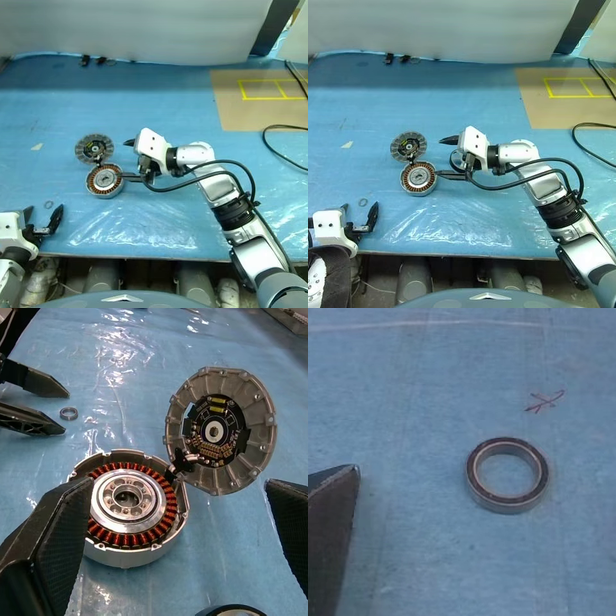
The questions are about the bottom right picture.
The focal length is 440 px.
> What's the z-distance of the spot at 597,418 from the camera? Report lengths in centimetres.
12.6 cm
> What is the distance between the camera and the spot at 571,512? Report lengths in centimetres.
10.8 cm
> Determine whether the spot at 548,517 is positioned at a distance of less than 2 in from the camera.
no
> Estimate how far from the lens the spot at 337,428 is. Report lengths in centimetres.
12.1 cm
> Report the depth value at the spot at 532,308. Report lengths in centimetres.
15.7 cm
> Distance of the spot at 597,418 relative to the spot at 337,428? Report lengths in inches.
2.9 in
